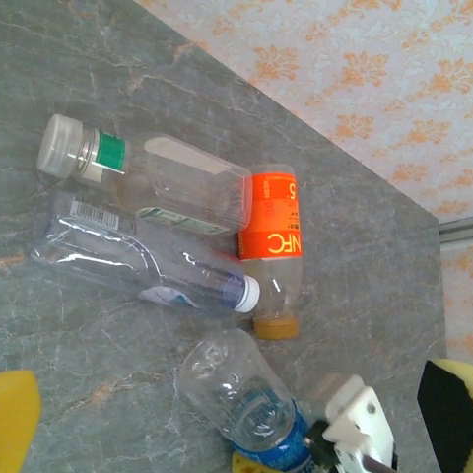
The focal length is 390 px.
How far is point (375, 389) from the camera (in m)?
0.480
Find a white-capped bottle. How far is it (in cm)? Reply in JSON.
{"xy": [161, 177], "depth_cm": 28.6}
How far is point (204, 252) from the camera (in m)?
0.300
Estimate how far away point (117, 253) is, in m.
0.254
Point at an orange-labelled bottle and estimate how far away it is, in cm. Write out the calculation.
Position in the image: (270, 243)
Edge pixels: (264, 165), (277, 339)
Size in pixels = √((277 − 264)² + (339 − 165)²) = 174 px
Physical size ≈ 15.5 cm
Depth = focal length × physical size ÷ size in pixels = 390 × 15.5 ÷ 174 = 34.7 cm
